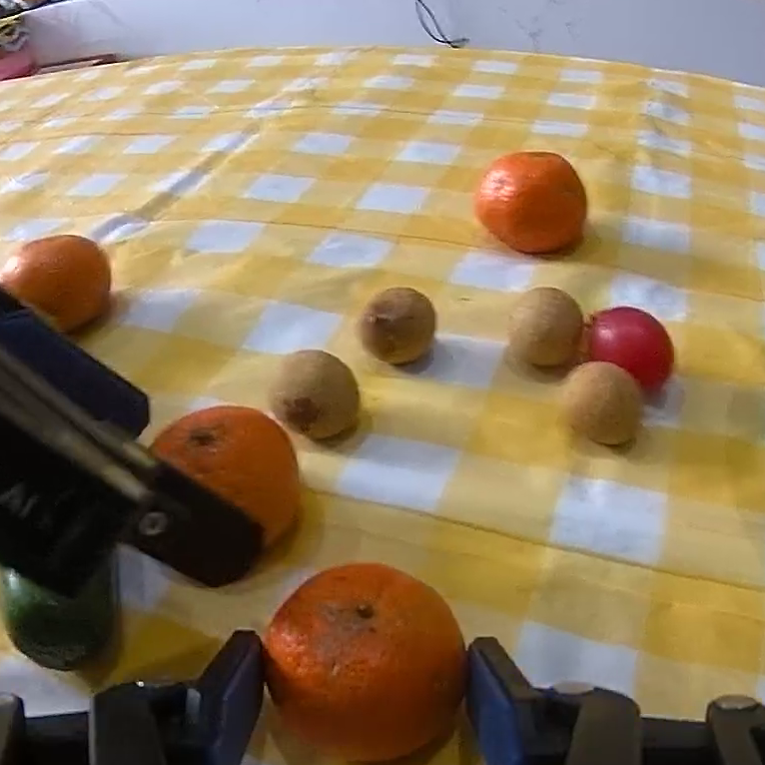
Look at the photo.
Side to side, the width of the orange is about 1.4 inches.
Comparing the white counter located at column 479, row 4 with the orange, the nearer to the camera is the orange.
